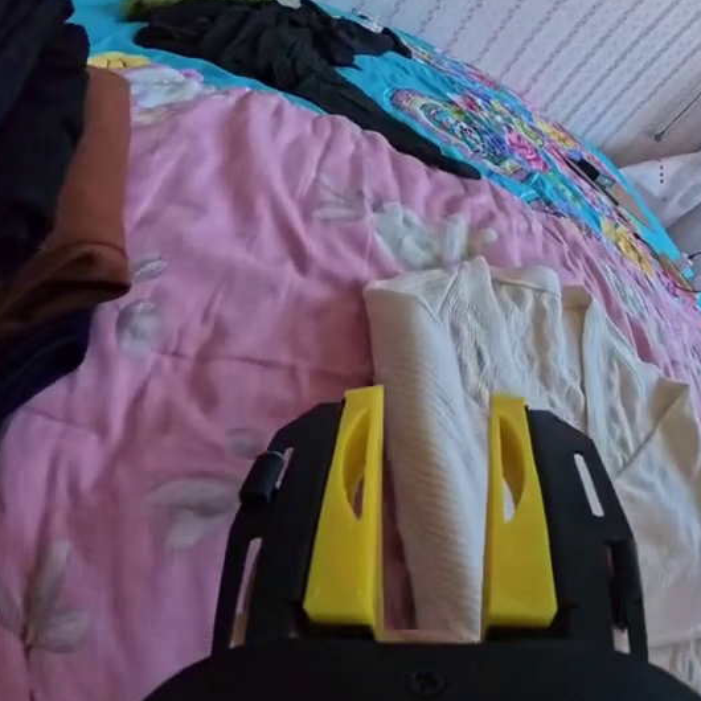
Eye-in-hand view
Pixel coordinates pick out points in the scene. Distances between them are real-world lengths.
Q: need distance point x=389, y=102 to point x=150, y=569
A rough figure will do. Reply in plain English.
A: As the crow flies, point x=389, y=102 to point x=150, y=569 is 76 centimetres.
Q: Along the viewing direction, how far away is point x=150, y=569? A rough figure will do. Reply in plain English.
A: Point x=150, y=569 sits 15 centimetres from the camera.
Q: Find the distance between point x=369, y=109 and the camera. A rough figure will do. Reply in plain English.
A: In camera coordinates, point x=369, y=109 has a depth of 54 centimetres.
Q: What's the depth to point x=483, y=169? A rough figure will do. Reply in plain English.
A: Point x=483, y=169 sits 59 centimetres from the camera.
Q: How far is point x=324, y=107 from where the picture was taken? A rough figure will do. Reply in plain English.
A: Looking through the camera, point x=324, y=107 is about 50 centimetres away.
